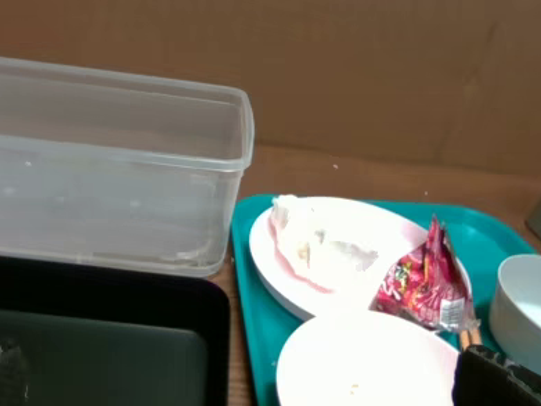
Which would the camera see as farther away: the point at column 4, row 45 or the point at column 89, row 333?
Answer:
The point at column 4, row 45
Estimate the camera's range to the point at column 172, row 255. Report lengths in cm.
Answer:
36.2 cm
Quick one: the point at column 329, row 6 or the point at column 382, row 358, which is farther out from the camera?
Answer:
The point at column 329, row 6
please estimate depth for the point at column 118, row 38
Report lengths in cm.
Answer:
52.5 cm
Could you estimate how far the point at column 62, row 137 is from the camera, in cm?
Answer:
46.6 cm
What's the straight distance from the point at column 329, row 6 over to the point at column 172, row 255, in cm?
Answer:
35.1 cm
